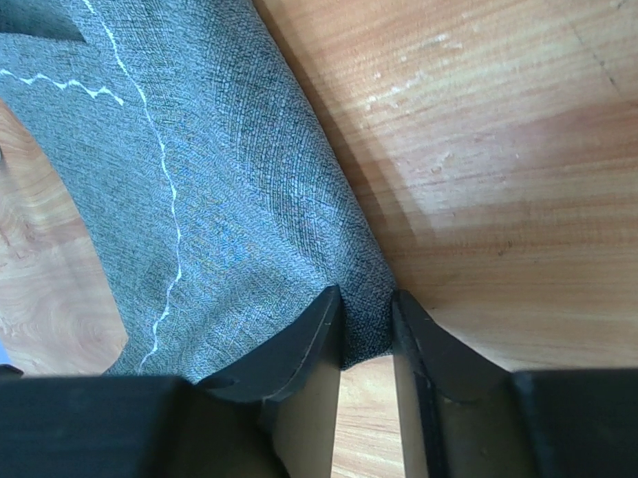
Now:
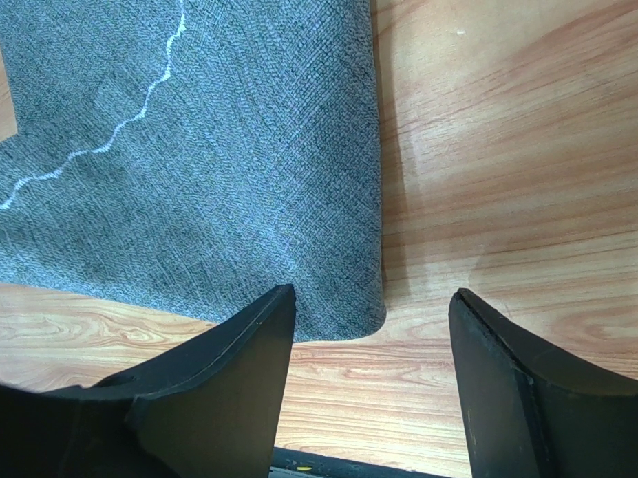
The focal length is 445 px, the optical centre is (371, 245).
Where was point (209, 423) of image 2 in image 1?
on the gripper
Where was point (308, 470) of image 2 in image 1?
out of view
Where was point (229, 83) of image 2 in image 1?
hidden
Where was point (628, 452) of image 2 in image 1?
on the gripper
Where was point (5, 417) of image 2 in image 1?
on the gripper
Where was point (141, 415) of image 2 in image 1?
on the gripper
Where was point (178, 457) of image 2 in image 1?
on the gripper
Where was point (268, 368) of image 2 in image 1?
on the gripper
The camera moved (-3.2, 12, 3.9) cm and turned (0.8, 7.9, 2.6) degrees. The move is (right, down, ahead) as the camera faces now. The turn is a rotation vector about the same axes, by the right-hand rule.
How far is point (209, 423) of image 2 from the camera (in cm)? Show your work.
Match in image 1: it moves with the camera, so can't triangulate
Depth ~ 7.5 cm
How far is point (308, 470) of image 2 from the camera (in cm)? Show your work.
Match in image 1: out of view, so can't triangulate
Depth ~ 25.4 cm
